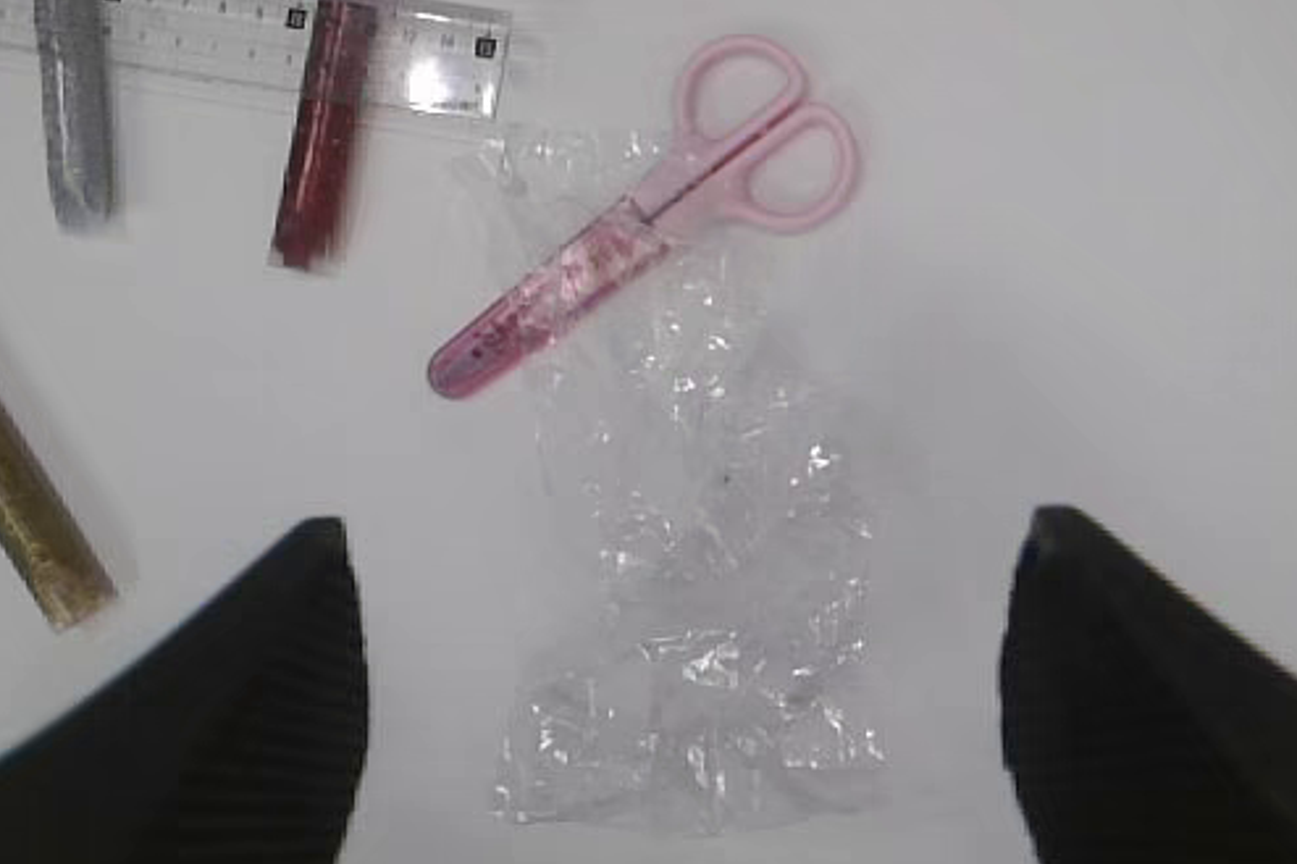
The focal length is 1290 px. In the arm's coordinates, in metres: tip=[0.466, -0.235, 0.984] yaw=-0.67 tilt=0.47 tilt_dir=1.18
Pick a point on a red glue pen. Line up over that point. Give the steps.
Red glue pen: at (334, 66)
Going straight down, the gripper lands at: (770, 400)
Error right in the picture ~ -0.110 m
Error up in the picture ~ 0.085 m
Picture right, in the arm's axes = (cos(yaw), sin(yaw)) = (cos(-0.67), sin(-0.67)) = (0.784, -0.621)
Picture up, in the arm's axes = (-sin(yaw), cos(yaw)) = (0.621, 0.784)
Move = error right * picture right + error up * picture up = -0.110 * (0.784, -0.621) + 0.085 * (0.621, 0.784) = (-0.033, 0.135) m
New position = tip + move = (0.466, -0.235) + (-0.033, 0.135) = (0.433, -0.100) m
Distance to move = sqrt((-0.033)**2 + 0.135**2) = 0.139 m
Already lined up (within 0.02 m)? 0.139 >= 0.02, so no
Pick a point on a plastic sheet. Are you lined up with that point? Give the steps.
Plastic sheet: at (702, 707)
Going straight down, the gripper lands at: (770, 400)
Error right in the picture ~ -0.016 m
Error up in the picture ~ -0.074 m
Picture right, in the arm's axes = (cos(yaw), sin(yaw)) = (cos(-0.67), sin(-0.67)) = (0.784, -0.621)
Picture up, in the arm's axes = (-sin(yaw), cos(yaw)) = (0.621, 0.784)
Move = error right * picture right + error up * picture up = -0.016 * (0.784, -0.621) + (-0.074) * (0.621, 0.784) = (-0.058, -0.048) m
New position = tip + move = (0.466, -0.235) + (-0.058, -0.048) = (0.408, -0.283) m
Distance to move = sqrt((-0.058)**2 + (-0.048)**2) = 0.075 m
Lined up (within 0.02 m)? 0.075 >= 0.02, so no
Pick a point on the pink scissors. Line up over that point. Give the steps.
Pink scissors: at (702, 182)
Going straight down, the gripper lands at: (770, 400)
Error right in the picture ~ -0.018 m
Error up in the picture ~ 0.055 m
Picture right, in the arm's axes = (cos(yaw), sin(yaw)) = (cos(-0.67), sin(-0.67)) = (0.784, -0.621)
Picture up, in the arm's axes = (-sin(yaw), cos(yaw)) = (0.621, 0.784)
Move = error right * picture right + error up * picture up = -0.018 * (0.784, -0.621) + 0.055 * (0.621, 0.784) = (0.020, 0.054) m
New position = tip + move = (0.466, -0.235) + (0.020, 0.054) = (0.486, -0.181) m
Distance to move = sqrt(0.020**2 + 0.054**2) = 0.058 m
Already lined up (within 0.02 m)? 0.058 >= 0.02, so no
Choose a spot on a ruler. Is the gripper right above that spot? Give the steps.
Ruler: at (224, 27)
Going straight down, the gripper lands at: (770, 400)
Error right in the picture ~ -0.140 m
Error up in the picture ~ 0.095 m
Picture right, in the arm's axes = (cos(yaw), sin(yaw)) = (cos(-0.67), sin(-0.67)) = (0.784, -0.621)
Picture up, in the arm's axes = (-sin(yaw), cos(yaw)) = (0.621, 0.784)
Move = error right * picture right + error up * picture up = -0.140 * (0.784, -0.621) + 0.095 * (0.621, 0.784) = (-0.051, 0.161) m
New position = tip + move = (0.466, -0.235) + (-0.051, 0.161) = (0.415, -0.074) m
Distance to move = sqrt((-0.051)**2 + 0.161**2) = 0.169 m
Lined up (within 0.02 m)? 0.169 >= 0.02, so no
